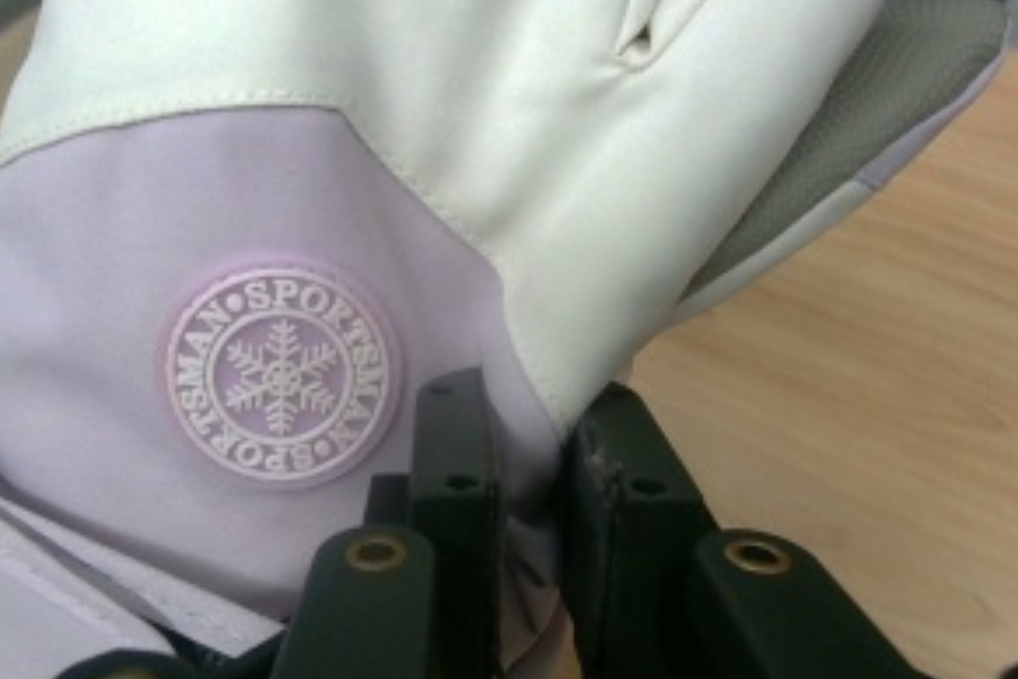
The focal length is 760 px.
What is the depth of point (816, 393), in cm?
26.0
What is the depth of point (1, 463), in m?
0.097
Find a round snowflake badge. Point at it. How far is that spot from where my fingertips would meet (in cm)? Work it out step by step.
Where the fingertips would meet: at (506, 460), depth ≈ 11.2 cm
Round snowflake badge: at (274, 376), depth ≈ 9.1 cm
Forward = object depth - fingertip depth = 9.1 - 11.2 = -2.1 cm
Right of the fingertips ≈ -2.9 cm
Down from the fingertips ≈ -1.2 cm
Straight-line distance = √(forward² + right² + down²) = √((-2.1)² + (-2.9)² + (-1.2)²) = 3.8 cm
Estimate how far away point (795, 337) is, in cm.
27.2
